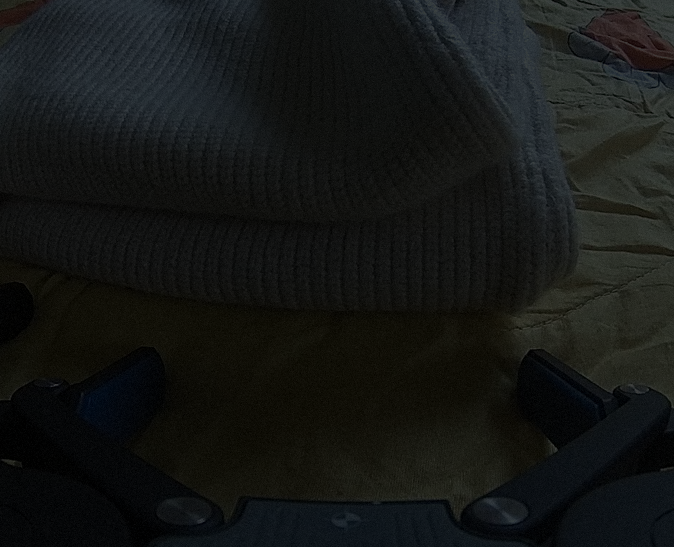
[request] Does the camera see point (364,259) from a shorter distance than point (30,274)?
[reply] Yes
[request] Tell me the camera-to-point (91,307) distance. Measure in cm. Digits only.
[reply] 14.6
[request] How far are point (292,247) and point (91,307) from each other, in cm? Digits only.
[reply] 6.4
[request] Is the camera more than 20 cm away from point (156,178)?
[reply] No
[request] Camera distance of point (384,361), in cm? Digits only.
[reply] 13.2
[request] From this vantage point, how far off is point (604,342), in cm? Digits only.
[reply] 13.2
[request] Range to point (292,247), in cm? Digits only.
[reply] 13.4
